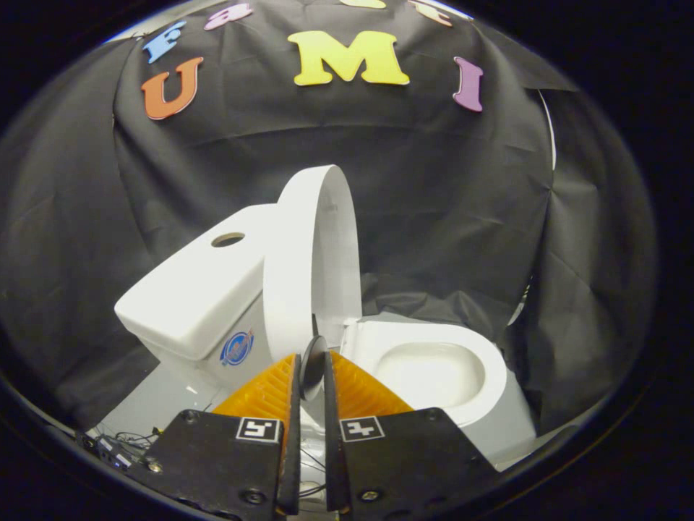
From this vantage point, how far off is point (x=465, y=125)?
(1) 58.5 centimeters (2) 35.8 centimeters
(1) 58.5 centimeters
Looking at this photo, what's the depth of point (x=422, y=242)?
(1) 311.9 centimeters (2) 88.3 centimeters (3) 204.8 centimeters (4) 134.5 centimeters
(2) 88.3 centimeters
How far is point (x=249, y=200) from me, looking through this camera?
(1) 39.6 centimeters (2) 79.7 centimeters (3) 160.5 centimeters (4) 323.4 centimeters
(2) 79.7 centimeters
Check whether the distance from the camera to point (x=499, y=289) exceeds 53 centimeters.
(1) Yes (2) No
(1) Yes
